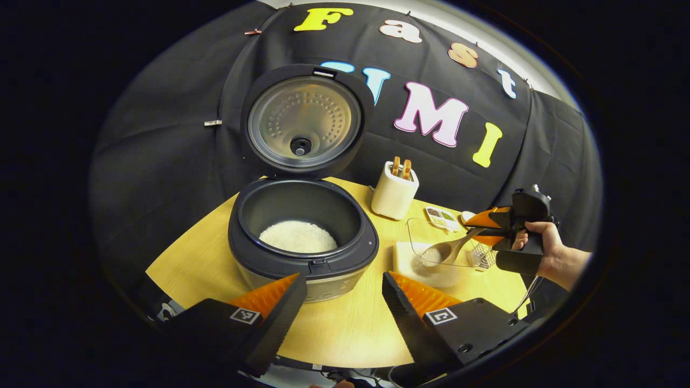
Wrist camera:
<question>how far away is the open rice cooker @ x=302, y=232 from the camera in this shot
(Unit: centimeters)</question>
<answer>36.3 centimeters, roughly.</answer>
<question>Work out which of the spot at pixel x=336, y=186 and the spot at pixel x=241, y=165 is closer to the camera.</question>
<answer>The spot at pixel x=336, y=186, I think.</answer>
<question>Where along the depth axis is the spot at pixel x=207, y=137, counting from the camera (centimeters)?</question>
<answer>Maybe 61.1 centimeters.</answer>
<question>The spot at pixel x=367, y=79 or the spot at pixel x=389, y=235: which one is farther away from the camera?</question>
<answer>The spot at pixel x=367, y=79 is further.</answer>
<question>Who is nearer to the camera, the spot at pixel x=385, y=100 or the spot at pixel x=298, y=161?</question>
<answer>The spot at pixel x=298, y=161 is nearer.</answer>
<question>What's the 3D distance the spot at pixel x=389, y=235 to the spot at pixel x=367, y=79 (centimeters)?</question>
<answer>Approximately 76.9 centimeters.</answer>
<question>What is the distance between the open rice cooker @ x=302, y=232 and the spot at pixel x=207, y=137, measured point to point (centimeters)?</question>
<answer>Somewhere around 77.4 centimeters.</answer>
